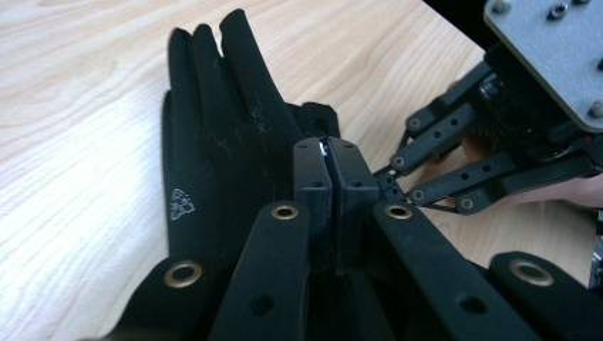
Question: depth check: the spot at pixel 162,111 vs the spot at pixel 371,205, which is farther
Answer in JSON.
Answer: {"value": "spot at pixel 162,111"}

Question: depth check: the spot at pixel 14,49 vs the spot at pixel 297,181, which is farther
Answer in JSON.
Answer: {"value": "spot at pixel 14,49"}

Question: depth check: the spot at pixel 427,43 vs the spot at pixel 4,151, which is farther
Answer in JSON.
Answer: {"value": "spot at pixel 427,43"}

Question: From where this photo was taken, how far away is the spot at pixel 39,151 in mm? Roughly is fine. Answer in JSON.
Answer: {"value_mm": 161}

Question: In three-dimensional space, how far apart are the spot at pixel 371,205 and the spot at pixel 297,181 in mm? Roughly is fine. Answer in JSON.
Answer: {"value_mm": 21}

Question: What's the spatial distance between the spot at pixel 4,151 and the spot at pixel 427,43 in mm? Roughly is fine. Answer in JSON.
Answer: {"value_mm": 343}

